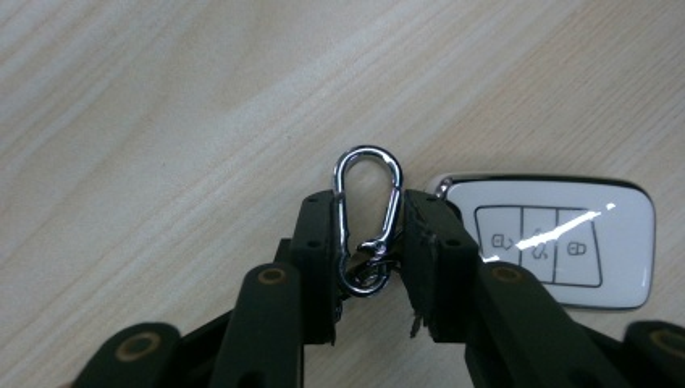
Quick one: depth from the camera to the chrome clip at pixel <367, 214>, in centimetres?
about 11.1 cm
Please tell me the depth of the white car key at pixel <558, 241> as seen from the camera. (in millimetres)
about 102 mm
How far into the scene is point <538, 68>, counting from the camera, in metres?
about 0.117 m
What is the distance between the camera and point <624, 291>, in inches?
about 4.1 in
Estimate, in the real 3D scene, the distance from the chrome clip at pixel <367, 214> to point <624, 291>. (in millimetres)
about 80 mm
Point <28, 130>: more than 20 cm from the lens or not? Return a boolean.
false
